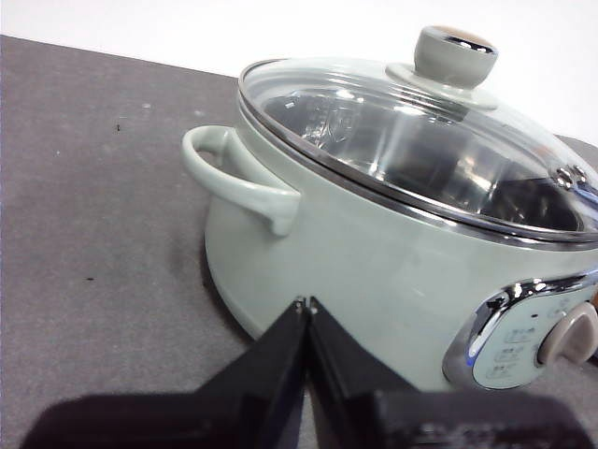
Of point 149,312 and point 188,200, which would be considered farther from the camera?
point 188,200

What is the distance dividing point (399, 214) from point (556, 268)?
0.083 m

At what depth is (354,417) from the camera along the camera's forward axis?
0.066 meters

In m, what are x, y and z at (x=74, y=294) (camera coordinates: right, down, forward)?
(-0.144, 0.043, 0.265)

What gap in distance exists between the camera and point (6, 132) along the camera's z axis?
0.399 m

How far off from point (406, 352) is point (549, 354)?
0.076m

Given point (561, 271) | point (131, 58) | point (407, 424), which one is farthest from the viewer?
point (131, 58)

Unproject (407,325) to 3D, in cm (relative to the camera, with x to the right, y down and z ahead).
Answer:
(4.8, 4.7, 20.0)

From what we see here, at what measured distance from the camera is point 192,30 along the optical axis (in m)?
0.678

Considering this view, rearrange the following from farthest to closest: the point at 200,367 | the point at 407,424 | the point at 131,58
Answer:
the point at 131,58, the point at 200,367, the point at 407,424

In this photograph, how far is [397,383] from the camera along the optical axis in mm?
82

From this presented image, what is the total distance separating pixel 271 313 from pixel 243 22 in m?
0.601

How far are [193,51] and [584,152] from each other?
0.829m

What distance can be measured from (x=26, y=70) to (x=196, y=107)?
20.8 centimetres

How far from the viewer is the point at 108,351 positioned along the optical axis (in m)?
0.239

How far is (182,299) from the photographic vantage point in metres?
0.283

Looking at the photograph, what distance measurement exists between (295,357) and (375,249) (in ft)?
0.311

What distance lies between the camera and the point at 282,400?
0.088 m

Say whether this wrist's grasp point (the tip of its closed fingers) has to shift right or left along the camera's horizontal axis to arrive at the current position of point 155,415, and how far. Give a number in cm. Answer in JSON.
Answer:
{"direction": "left", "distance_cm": 1.9}

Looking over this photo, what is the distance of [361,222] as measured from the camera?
186 millimetres

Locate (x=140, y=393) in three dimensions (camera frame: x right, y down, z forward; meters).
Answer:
(-0.087, 0.088, 0.223)

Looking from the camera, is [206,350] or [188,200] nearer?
[206,350]

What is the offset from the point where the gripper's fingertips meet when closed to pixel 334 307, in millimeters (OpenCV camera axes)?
(14, 13, 74)

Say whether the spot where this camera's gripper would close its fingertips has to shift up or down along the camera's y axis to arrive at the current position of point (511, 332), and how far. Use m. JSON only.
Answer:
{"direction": "down", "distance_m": 0.025}

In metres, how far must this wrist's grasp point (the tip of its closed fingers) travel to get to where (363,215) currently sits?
0.065

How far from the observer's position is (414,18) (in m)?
0.754
